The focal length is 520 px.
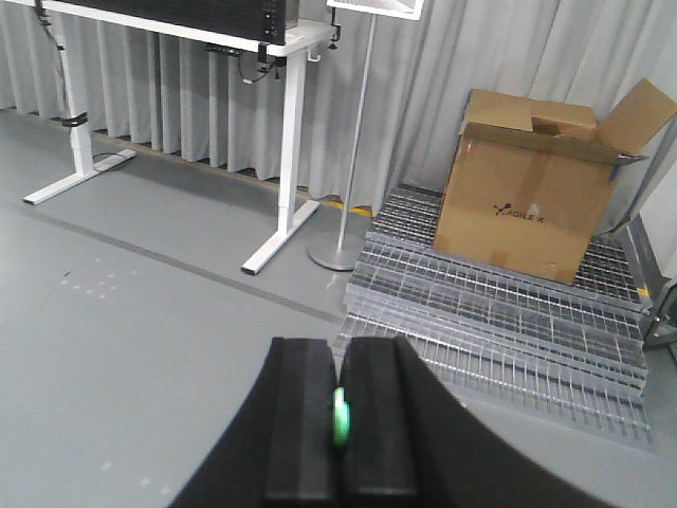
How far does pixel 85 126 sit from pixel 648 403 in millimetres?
2447

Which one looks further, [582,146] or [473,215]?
[473,215]

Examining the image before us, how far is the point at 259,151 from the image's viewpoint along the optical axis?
2518 mm

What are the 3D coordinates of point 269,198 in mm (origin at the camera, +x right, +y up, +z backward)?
(-328, 187, -2497)

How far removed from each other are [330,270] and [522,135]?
88.0 centimetres

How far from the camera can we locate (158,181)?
8.233 feet

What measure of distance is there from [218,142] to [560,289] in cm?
170.0

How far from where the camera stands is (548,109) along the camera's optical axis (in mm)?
2046

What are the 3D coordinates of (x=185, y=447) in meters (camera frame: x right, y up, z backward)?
(-0.381, -0.526, -1.321)

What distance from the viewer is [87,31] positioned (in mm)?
2604

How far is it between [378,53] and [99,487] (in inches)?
70.65

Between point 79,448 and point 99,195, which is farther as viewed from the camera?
point 99,195

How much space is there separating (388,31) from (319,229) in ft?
2.856

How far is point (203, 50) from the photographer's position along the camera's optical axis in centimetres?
240.3

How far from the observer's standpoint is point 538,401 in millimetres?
1594

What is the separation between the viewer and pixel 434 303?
1750 millimetres

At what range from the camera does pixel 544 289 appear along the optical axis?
1794 millimetres

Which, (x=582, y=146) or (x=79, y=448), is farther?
(x=582, y=146)

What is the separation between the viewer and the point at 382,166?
2.315m

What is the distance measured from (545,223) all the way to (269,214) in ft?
3.904

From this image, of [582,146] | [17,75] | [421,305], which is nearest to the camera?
[582,146]

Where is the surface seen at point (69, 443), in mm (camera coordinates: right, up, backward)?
(-655, -504, -1287)

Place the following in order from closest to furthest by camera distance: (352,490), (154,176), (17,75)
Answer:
1. (352,490)
2. (154,176)
3. (17,75)
